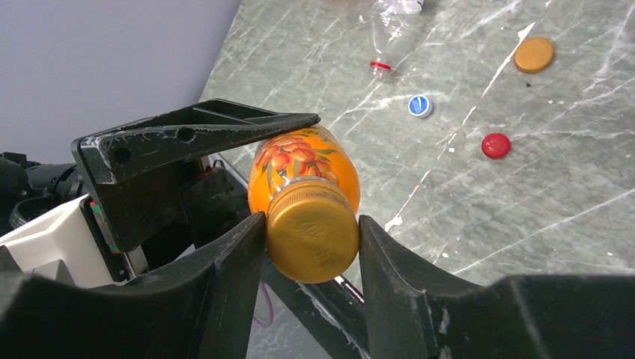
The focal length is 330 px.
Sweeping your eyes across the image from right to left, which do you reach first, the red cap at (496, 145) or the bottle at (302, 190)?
The red cap
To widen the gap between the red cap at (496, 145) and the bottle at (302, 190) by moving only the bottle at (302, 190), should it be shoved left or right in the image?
Left
